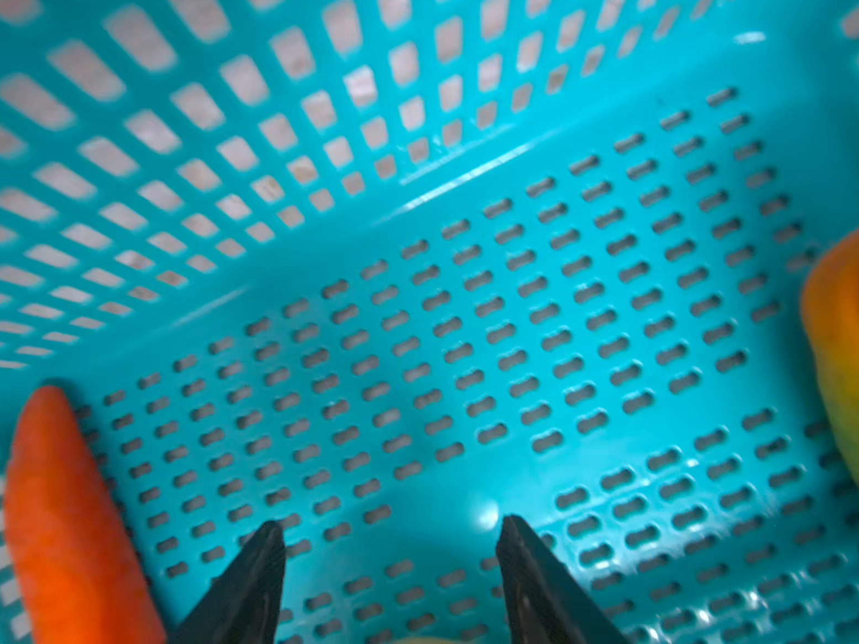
In this photo, the way the carrot at (63, 510) must go, left or right, to reach the basket at (384, 271) is right.
In image terms, the vertical direction the basket at (384, 271) must move to reach the carrot at (63, 510) is down.
